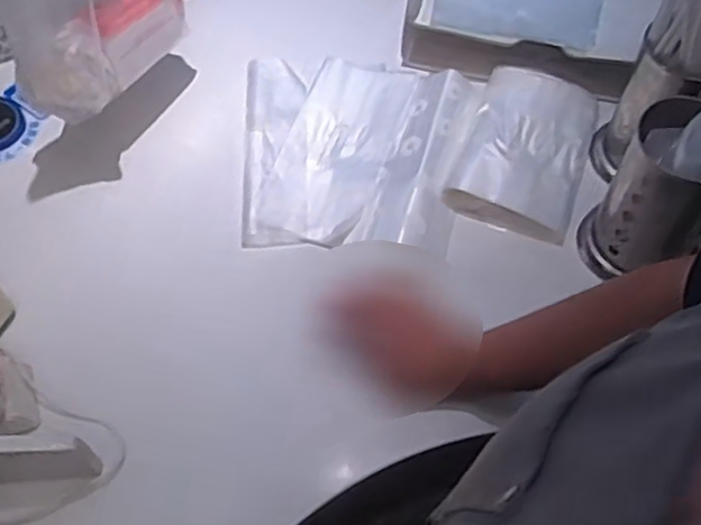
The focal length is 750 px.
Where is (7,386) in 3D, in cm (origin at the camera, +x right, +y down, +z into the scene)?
(-30.7, 11.1, 66.9)

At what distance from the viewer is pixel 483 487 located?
14.06 inches

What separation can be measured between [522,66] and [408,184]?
0.189 metres

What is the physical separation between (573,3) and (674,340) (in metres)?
0.560

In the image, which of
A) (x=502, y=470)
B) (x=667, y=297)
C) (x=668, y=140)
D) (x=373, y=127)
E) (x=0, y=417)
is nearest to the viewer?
(x=502, y=470)

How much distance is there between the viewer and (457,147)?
780mm

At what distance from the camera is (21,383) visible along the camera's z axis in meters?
0.677

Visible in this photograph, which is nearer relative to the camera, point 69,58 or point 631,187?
point 631,187

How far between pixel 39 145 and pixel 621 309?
0.656 m

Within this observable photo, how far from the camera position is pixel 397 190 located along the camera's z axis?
2.533ft

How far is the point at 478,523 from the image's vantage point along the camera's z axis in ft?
1.108

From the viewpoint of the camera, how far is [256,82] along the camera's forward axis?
0.858m

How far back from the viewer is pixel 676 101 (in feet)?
2.028

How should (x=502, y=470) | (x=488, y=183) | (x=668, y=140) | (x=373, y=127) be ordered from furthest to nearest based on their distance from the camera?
(x=373, y=127)
(x=488, y=183)
(x=668, y=140)
(x=502, y=470)

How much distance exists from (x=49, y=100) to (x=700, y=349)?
2.182 ft

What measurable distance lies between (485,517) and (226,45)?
74.0 centimetres

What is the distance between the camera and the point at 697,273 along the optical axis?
1.518ft

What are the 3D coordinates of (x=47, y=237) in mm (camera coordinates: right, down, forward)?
(-324, -27, 798)

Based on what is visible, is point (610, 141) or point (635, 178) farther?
point (610, 141)

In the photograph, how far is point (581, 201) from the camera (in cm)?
75.0

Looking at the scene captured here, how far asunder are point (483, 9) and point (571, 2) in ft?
0.299

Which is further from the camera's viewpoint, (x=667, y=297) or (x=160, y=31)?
(x=160, y=31)

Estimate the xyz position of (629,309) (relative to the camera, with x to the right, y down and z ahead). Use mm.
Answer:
(198, 33, 529)
